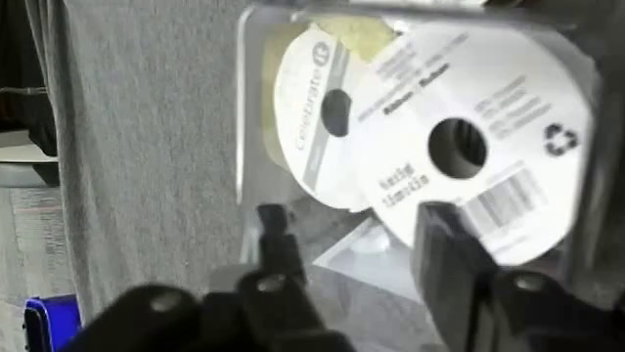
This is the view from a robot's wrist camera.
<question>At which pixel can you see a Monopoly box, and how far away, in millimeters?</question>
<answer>I'd need a view that shows the Monopoly box, and this one doesn't.</answer>
<question>Which is closer to the camera if you compare the surface at (509, 311) and the white ribbon spool @ (473, 132)?</question>
<answer>the surface at (509, 311)</answer>
<question>does the surface at (612, 263) sit further than 100 mm away from the lens</question>
<answer>yes</answer>
